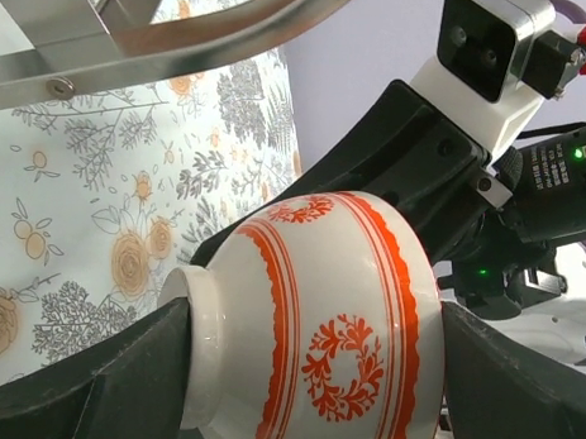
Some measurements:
The surface at (537, 281) farther than the surface at (518, 346) by? (Unit: cm) No need to be exact.

approx. 23 cm

From this vantage point, how far off is the bowl near (318, 375)? (Unit: cm) No need to be exact.

approx. 12 cm

Not the pixel distance, the real one: how far is the surface at (518, 346) from the bowl near (318, 375)? (Unit: cm) No need to be exact.

approx. 5 cm

How far from the camera would you say the surface at (453, 33) is? (Unit: cm) No need to be exact.

approx. 22 cm

What's the distance to the surface at (571, 253) from the camera position? (Unit: cm) No need to be exact.

approx. 37 cm

Is the surface at (432, 327) less than 30 cm from the camera?

yes

